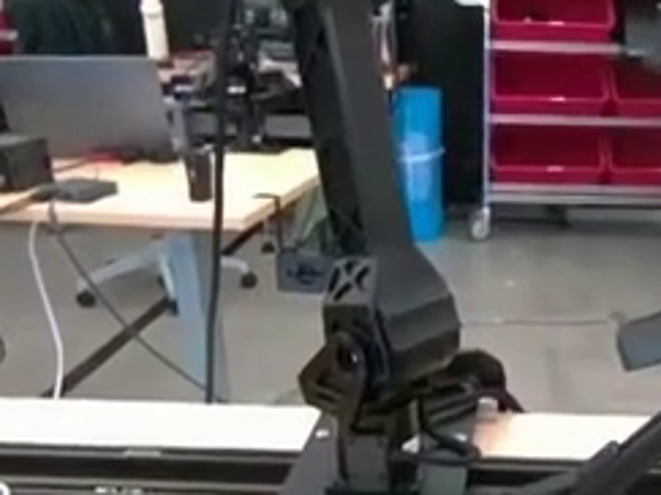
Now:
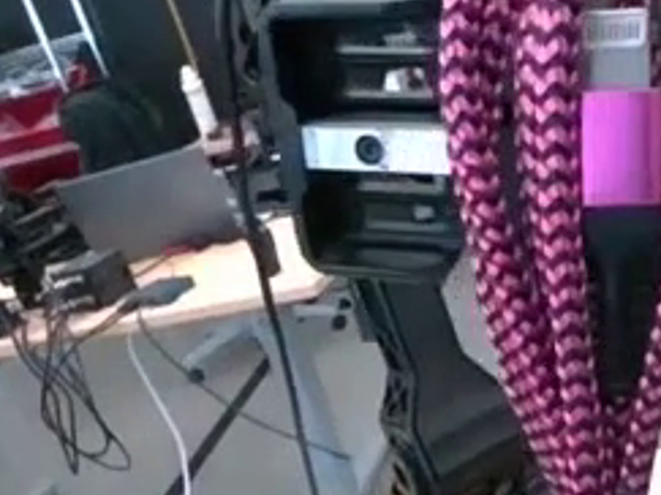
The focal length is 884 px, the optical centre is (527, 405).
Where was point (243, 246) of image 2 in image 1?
[177, 168]
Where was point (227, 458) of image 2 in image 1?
[108, 380]
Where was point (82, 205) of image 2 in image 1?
[12, 86]
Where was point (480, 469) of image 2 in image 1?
[415, 365]
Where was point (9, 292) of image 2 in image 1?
out of view
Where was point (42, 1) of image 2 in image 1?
out of view
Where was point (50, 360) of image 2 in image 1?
out of view
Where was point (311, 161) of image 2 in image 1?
moved
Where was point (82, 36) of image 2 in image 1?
out of view
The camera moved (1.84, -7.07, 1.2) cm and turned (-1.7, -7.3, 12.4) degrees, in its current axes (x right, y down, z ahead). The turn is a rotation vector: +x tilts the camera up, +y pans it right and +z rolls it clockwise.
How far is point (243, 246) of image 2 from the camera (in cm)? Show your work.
Same point in image 1: (177, 168)
Lens distortion: small
Corrected for the turn = (177, 168) rotated by (1.7, 7.3, -12.4) degrees = (256, 217)
Disparity in y = 217 − 246 = -29 px
Pixels from centre = 217 − 405 = -188 px
Depth = (focal length × move down − pixels from centre × move ahead) / disparity = (884 × (-7.07) − (-188) × 1.2) / (-29) = (-6249.88 − (-225.6)) / (-29) = -6024.28 / (-29) = 207.7 cm
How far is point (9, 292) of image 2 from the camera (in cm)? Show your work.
Same point in image 1: out of view, so can't triangulate
Estimated depth ≈ 199.1 cm
